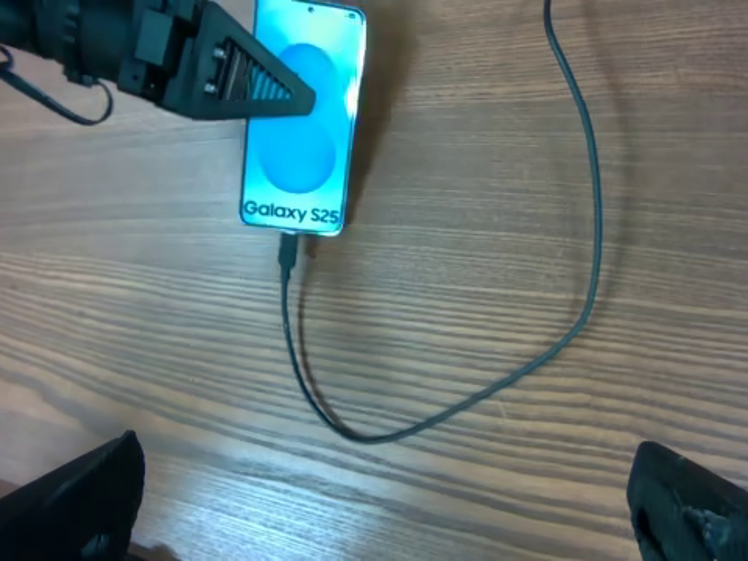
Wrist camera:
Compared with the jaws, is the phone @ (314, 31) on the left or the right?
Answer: Left.
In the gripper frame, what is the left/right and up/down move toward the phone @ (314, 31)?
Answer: Left 4.7 cm, then up 8.1 cm.
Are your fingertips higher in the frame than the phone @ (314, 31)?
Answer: No.
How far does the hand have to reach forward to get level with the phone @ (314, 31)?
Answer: 27.6 cm.
